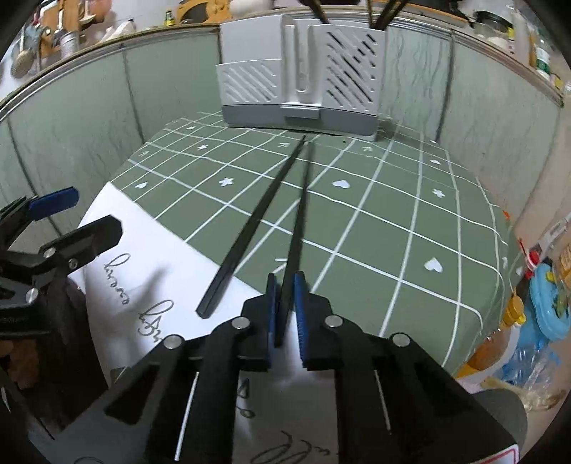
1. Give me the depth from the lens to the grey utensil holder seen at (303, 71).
The grey utensil holder seen at (303, 71) sits about 24 cm away.
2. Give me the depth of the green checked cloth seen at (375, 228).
The green checked cloth seen at (375, 228) sits about 16 cm away.
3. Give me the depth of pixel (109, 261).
Pixel (109, 261) sits about 14 cm away.
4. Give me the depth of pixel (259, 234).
Pixel (259, 234) sits about 16 cm away.
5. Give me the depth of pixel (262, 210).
Pixel (262, 210) sits about 17 cm away.
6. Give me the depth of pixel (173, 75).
Pixel (173, 75) sits about 62 cm away.
